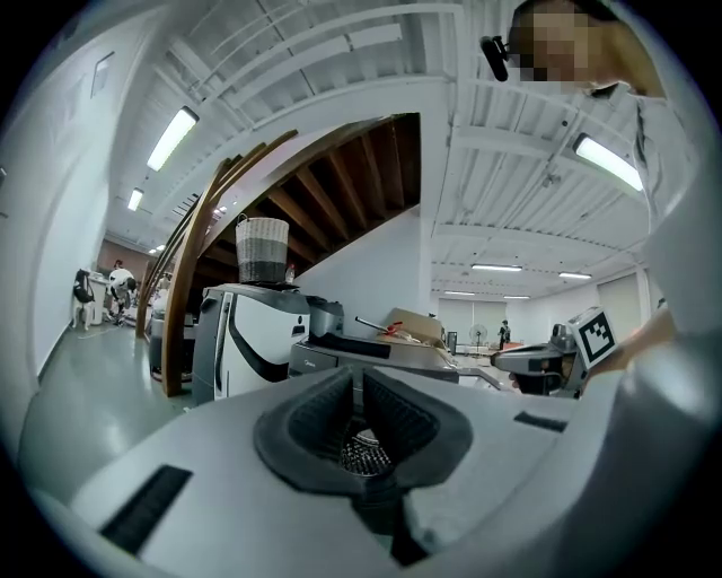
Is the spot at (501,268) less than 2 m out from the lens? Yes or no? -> no
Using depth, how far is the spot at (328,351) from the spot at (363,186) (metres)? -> 1.60 m
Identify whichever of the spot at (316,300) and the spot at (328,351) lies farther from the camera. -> the spot at (316,300)
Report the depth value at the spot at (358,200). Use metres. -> 1.72 m
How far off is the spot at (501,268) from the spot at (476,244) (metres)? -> 1.07 m
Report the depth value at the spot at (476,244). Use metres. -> 3.03 m
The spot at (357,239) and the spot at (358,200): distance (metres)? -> 0.59 m
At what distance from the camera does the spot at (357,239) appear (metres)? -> 2.23 m
